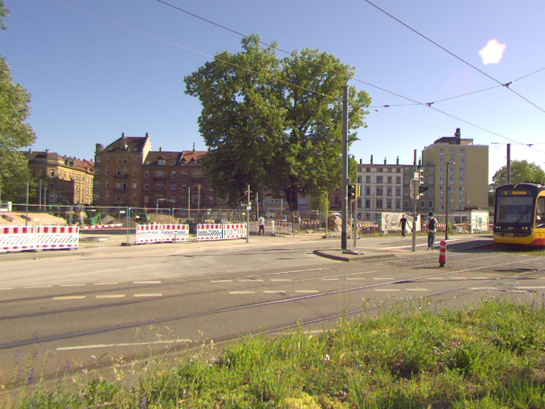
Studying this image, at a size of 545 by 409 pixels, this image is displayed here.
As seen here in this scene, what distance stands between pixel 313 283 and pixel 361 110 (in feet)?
170

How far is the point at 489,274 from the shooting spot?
12.0 meters

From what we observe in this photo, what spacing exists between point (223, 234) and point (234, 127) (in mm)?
17286

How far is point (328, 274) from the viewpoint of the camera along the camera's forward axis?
38.2 ft

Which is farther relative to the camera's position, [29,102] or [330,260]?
[29,102]

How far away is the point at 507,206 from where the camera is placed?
85.3 feet

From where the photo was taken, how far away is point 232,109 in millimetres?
48828

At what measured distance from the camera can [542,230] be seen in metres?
24.0

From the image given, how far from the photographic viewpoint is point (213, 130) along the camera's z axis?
169 ft

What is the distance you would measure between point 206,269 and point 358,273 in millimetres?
3982

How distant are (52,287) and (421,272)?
28.8 feet

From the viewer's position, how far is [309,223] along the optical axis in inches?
1906

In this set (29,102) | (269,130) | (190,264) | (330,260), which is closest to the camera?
(190,264)

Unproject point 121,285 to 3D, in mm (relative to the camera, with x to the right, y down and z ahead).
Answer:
(-3089, 1595, 9621)

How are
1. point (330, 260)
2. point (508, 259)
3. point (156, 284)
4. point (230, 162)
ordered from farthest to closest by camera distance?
point (230, 162), point (508, 259), point (330, 260), point (156, 284)

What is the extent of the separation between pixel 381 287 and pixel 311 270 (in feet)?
10.4

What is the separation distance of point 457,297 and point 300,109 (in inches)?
1969

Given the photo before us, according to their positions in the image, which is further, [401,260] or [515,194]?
[515,194]

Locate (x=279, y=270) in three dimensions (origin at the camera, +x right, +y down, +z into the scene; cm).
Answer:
(20, 169, 1243)

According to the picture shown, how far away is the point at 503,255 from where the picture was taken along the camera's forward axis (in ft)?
60.4

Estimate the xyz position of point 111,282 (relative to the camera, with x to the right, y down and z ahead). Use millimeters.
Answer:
(-3425, 1579, 10014)

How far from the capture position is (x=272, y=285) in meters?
9.78

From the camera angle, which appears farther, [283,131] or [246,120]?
[283,131]
